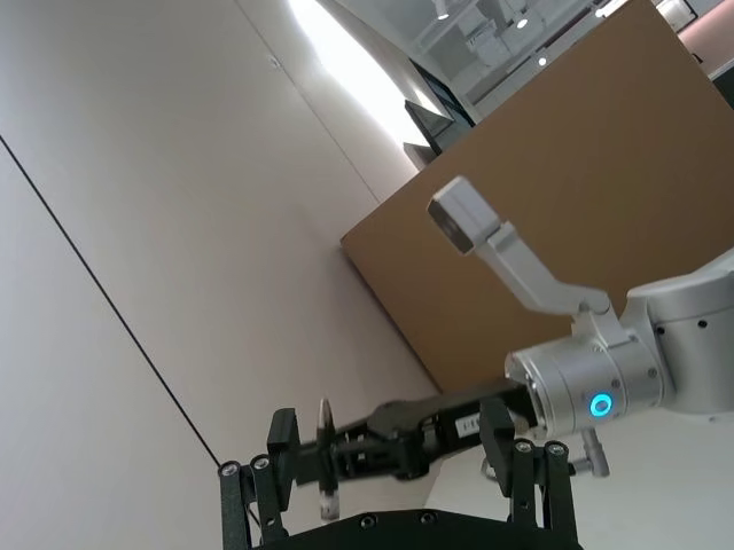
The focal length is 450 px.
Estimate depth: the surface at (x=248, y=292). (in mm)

752 millimeters.

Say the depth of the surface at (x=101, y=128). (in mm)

692 millimeters.

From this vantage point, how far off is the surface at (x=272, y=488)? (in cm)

16.0 centimeters.

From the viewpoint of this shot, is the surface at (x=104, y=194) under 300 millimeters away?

Nope.

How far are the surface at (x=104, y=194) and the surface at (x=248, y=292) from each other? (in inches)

10.0 inches.

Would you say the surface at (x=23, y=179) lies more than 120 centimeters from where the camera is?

Nope.

